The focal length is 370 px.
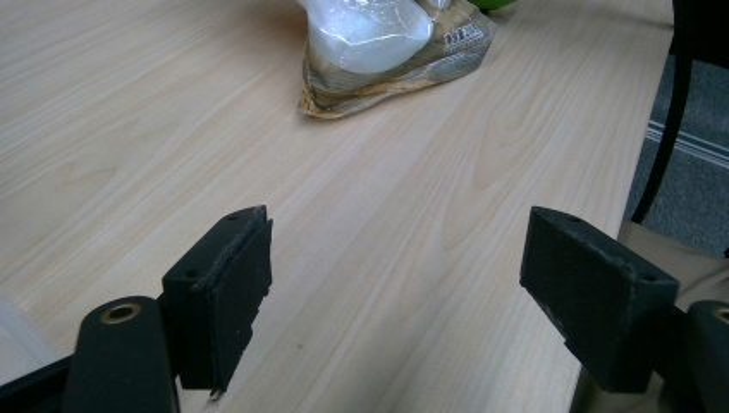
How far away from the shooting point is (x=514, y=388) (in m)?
0.141

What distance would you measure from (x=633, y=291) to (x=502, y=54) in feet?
0.795

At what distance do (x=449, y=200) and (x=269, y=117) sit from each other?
117mm

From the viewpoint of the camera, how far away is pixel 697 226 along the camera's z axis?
928 mm

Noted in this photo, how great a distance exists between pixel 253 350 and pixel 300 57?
0.196m

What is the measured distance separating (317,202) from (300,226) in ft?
0.053

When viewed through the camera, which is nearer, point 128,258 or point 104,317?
point 104,317

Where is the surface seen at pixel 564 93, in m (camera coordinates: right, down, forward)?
(0.131, -0.074, 0.242)

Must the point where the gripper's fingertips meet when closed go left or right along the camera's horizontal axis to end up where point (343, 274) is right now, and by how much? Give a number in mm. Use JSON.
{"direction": "left", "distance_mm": 19}

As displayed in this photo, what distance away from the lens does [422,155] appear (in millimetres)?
208

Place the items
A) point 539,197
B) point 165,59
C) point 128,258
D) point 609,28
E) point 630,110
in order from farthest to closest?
point 609,28 → point 165,59 → point 630,110 → point 539,197 → point 128,258

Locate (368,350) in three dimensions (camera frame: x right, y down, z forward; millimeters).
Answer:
(2, 57, 148)

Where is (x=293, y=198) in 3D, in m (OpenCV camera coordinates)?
(-0.036, -0.004, 0.190)

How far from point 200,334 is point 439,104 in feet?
0.665

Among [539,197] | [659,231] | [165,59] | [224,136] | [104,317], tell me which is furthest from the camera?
[659,231]

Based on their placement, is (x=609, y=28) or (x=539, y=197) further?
(x=609, y=28)

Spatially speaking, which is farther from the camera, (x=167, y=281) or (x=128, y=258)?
(x=128, y=258)

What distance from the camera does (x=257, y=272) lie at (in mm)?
89

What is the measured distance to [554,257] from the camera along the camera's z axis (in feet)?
0.286

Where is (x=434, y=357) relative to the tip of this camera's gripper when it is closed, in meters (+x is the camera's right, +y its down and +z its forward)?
(0.018, 0.052, 0.034)

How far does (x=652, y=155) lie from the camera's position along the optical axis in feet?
3.447

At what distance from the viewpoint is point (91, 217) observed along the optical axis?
181 mm

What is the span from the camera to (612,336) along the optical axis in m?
0.070

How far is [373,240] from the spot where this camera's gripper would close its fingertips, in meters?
0.064

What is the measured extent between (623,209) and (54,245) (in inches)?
10.96

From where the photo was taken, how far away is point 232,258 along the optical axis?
0.251ft

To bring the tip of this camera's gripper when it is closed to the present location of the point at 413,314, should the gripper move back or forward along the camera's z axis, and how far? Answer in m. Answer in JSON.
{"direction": "forward", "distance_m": 0.044}
